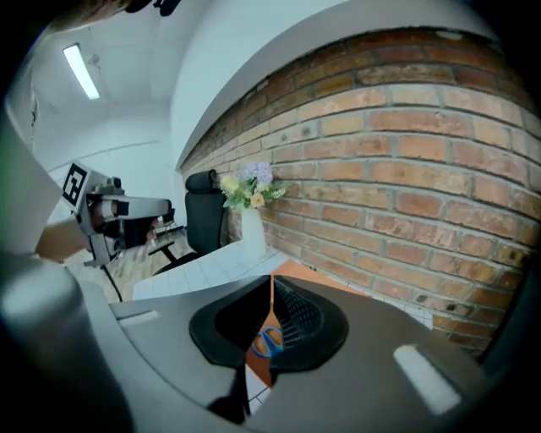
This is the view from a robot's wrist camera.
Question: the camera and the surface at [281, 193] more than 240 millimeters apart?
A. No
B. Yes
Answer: B

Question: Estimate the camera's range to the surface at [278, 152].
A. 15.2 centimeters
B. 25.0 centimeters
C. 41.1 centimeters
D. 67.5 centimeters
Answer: C

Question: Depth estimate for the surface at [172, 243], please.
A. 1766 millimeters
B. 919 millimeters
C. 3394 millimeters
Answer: B

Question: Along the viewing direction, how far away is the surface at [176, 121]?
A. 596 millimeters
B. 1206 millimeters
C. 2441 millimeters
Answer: B

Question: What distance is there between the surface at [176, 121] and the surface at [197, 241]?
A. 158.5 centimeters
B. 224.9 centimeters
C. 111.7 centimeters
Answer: A

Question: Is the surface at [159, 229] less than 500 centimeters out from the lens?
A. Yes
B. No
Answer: A

